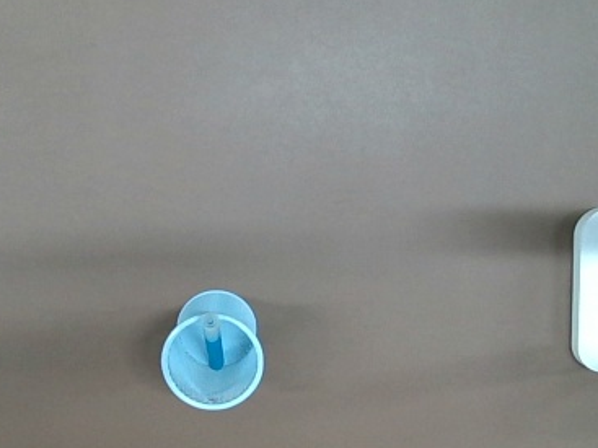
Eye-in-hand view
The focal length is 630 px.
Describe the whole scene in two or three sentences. A plain greyish-brown surface is seen from above, mostly empty. Toward the lower left is a light blue cup holding a blue, pen-like item with a pale end. Part of a white object with rounded corners shows at the right edge.
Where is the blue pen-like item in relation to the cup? The blue pen-like item is inside the cup.
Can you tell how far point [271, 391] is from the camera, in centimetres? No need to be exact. 65
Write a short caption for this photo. Overhead view of a cup on a plain surface
